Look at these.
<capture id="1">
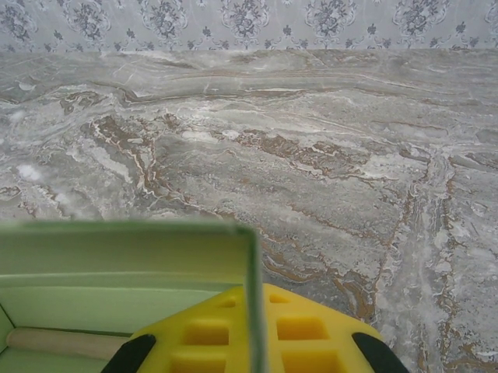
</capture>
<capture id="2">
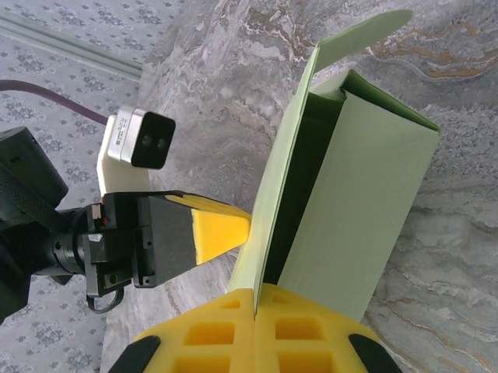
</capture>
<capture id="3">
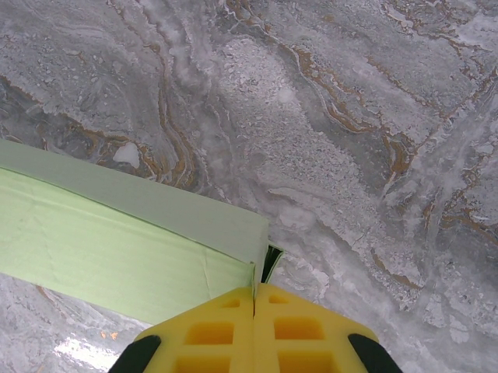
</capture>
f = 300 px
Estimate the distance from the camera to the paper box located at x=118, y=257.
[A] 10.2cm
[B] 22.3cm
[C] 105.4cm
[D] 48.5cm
[A]
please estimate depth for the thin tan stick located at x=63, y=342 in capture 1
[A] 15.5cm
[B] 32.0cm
[A]
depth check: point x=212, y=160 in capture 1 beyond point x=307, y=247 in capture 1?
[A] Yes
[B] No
[A]
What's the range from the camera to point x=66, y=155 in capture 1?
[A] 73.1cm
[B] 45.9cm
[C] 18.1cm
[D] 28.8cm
[D]
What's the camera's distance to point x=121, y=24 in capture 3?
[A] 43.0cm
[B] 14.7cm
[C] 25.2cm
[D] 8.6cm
[C]
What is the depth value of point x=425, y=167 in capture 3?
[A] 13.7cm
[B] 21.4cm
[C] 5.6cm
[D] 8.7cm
[B]
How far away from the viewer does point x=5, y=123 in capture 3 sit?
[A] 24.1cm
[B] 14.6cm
[A]
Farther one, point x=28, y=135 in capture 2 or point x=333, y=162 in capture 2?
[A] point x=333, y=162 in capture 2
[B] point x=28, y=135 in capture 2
[B]
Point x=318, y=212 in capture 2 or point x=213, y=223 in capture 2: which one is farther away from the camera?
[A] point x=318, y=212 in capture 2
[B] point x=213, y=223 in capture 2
[B]
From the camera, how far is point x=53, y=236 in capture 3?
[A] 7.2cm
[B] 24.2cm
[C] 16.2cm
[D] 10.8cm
[D]
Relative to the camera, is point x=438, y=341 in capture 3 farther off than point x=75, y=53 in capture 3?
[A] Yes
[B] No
[B]
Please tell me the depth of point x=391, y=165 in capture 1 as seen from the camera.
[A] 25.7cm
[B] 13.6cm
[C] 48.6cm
[A]
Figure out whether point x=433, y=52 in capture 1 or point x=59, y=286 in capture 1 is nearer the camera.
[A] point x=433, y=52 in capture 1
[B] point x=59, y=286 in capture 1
[B]
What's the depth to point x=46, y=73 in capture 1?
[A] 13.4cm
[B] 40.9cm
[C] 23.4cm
[B]
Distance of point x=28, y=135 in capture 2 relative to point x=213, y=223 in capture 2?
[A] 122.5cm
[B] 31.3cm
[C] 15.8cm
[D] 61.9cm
[C]
